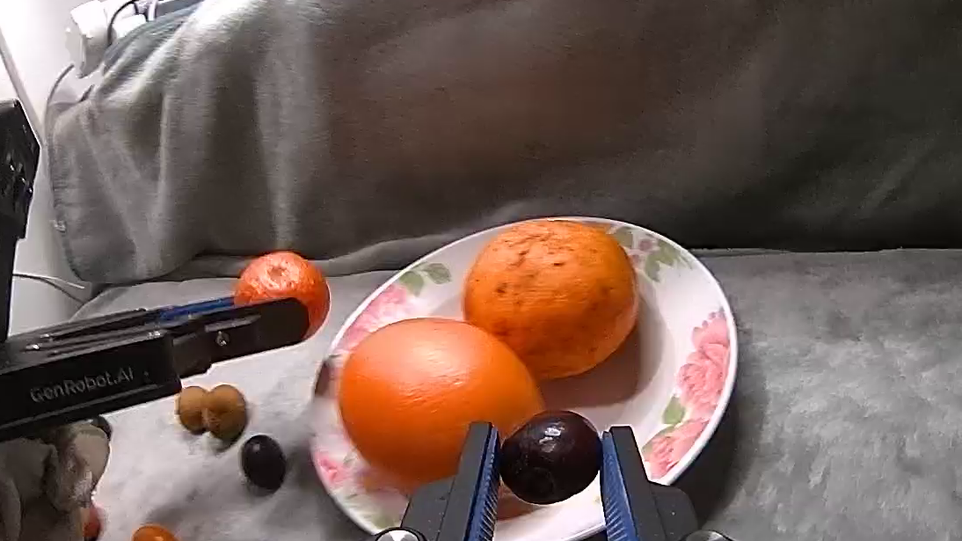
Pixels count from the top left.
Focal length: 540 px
**From which side should air be blown at the flowered plate seen at (x=669, y=381) to move it toward the photo's middle, left or right?**
right

**If I poke the flowered plate seen at (x=669, y=381) on its right side, will it slide toward the centre of the photo?**
yes

